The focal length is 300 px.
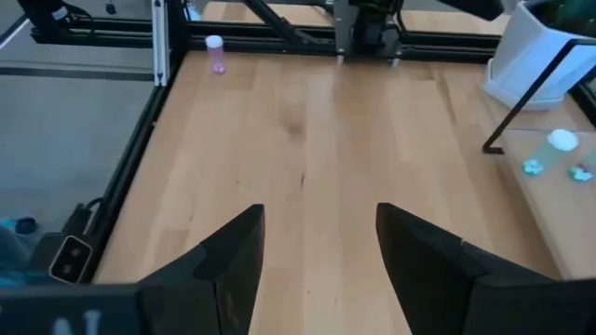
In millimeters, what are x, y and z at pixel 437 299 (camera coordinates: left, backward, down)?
(-34, -73, 33)

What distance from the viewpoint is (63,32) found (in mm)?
584

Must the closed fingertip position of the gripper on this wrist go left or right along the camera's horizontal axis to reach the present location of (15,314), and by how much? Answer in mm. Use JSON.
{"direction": "left", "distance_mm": 44}

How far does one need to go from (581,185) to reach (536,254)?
10.4 centimetres

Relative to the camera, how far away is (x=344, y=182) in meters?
0.420

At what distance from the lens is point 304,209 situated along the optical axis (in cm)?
39.4

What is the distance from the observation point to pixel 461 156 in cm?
45.2

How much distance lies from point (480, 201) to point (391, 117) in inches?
7.13

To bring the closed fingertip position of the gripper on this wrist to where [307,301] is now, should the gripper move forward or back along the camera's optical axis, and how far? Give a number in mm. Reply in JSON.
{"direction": "forward", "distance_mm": 219}

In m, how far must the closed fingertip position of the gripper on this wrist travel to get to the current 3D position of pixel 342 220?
0.286

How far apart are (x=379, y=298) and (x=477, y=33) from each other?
60.1cm

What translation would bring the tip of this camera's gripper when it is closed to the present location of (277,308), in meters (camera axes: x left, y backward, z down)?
(0.031, -0.214, 0.138)

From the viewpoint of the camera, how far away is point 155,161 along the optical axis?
436mm

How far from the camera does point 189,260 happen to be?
0.065 meters

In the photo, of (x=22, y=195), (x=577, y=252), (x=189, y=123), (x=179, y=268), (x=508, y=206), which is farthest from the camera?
(x=22, y=195)

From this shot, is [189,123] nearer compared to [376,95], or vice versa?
[189,123]

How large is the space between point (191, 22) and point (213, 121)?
0.250 metres

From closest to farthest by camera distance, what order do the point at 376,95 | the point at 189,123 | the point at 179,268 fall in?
the point at 179,268
the point at 189,123
the point at 376,95

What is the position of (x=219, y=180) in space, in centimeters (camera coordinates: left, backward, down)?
(10.7, -41.7, 2.4)

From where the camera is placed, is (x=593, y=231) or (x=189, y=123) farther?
(x=189, y=123)

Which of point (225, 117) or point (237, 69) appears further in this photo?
point (237, 69)

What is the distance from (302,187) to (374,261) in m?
0.132

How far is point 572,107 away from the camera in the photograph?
51.8 centimetres

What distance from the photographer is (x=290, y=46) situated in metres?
0.580

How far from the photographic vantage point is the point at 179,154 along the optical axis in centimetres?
44.3

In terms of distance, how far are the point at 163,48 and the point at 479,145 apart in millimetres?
545

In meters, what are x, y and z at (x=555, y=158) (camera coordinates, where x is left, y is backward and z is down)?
(-0.304, -0.351, -0.006)
